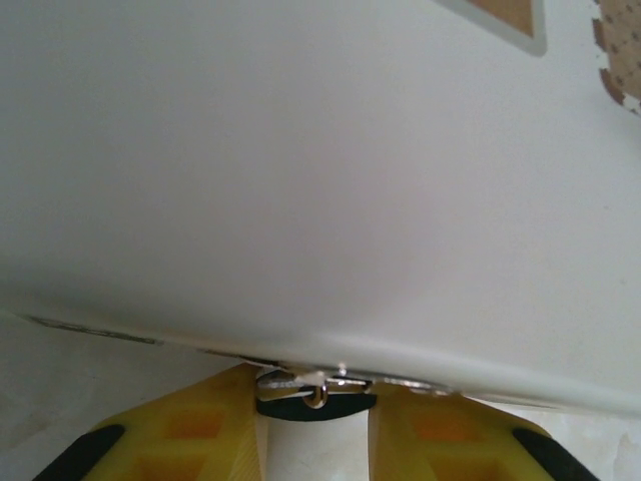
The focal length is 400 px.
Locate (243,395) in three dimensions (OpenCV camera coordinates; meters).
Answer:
(-0.013, 0.029, 0.076)

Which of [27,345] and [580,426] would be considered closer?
[27,345]

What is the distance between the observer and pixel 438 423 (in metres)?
0.070

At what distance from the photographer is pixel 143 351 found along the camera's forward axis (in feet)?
0.335

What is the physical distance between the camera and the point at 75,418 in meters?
0.092

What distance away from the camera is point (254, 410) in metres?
0.073

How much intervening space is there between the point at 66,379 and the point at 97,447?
45 mm

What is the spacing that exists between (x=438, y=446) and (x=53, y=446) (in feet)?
0.280

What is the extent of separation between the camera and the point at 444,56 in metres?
0.052

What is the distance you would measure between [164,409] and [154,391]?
0.034 meters

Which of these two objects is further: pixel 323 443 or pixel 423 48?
pixel 323 443

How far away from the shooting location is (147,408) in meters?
0.070

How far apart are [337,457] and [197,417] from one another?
0.059 metres

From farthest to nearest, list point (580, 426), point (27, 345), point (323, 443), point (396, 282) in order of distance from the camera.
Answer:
point (580, 426) > point (323, 443) > point (27, 345) > point (396, 282)

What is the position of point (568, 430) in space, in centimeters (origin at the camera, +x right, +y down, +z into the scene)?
(9.9, 7.3, 15.2)

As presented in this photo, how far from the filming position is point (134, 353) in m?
0.101

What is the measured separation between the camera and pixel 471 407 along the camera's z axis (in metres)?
0.071
